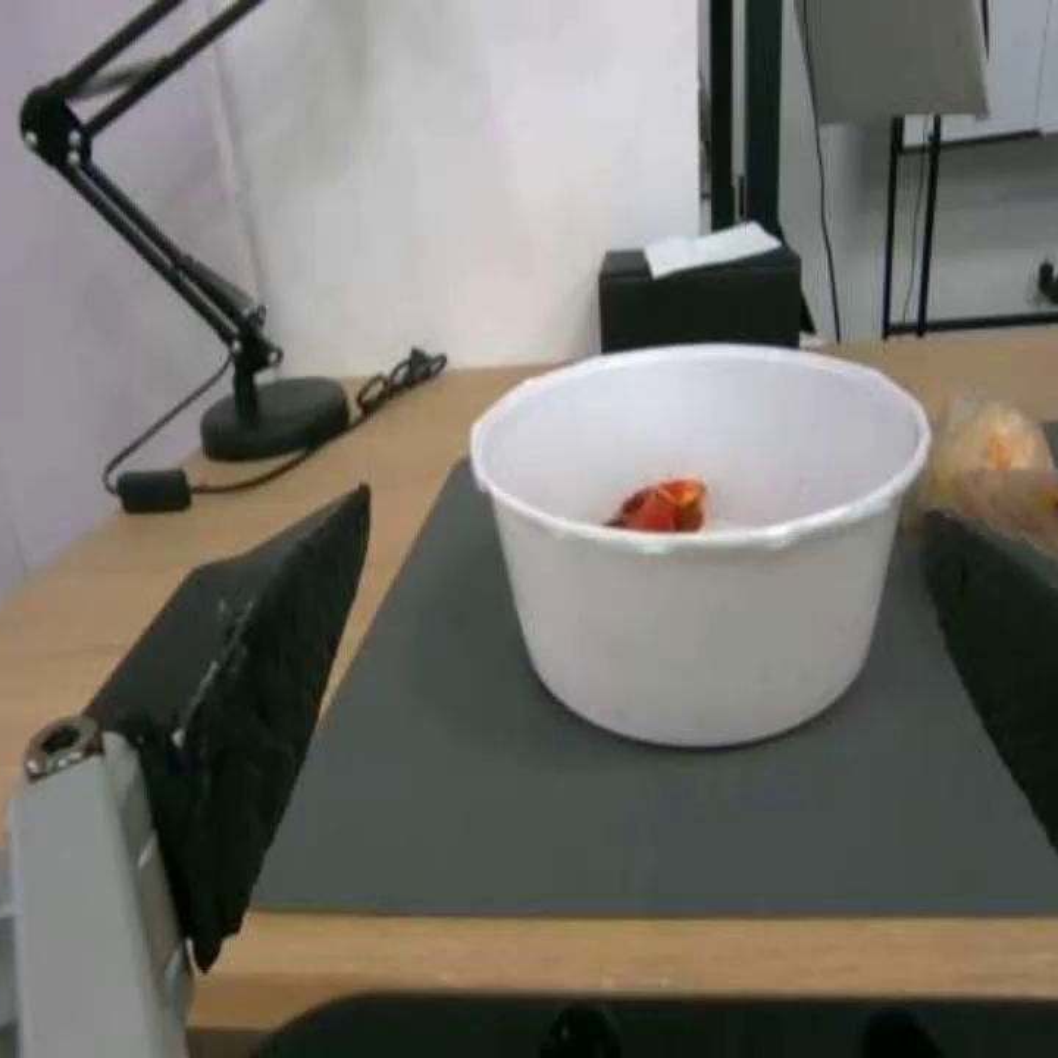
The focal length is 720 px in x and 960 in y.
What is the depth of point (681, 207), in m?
0.804
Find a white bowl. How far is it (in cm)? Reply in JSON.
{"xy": [717, 637], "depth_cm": 28.8}
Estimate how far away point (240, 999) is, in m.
0.262
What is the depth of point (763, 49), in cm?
86.3
